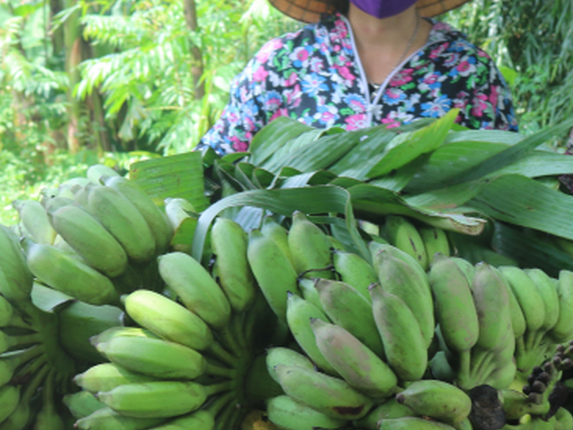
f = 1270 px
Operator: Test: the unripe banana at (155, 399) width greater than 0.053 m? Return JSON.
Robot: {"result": false}
